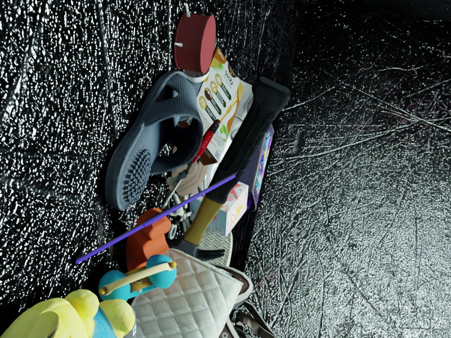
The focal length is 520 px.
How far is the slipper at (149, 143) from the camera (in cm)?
68.0
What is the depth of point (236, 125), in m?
0.994
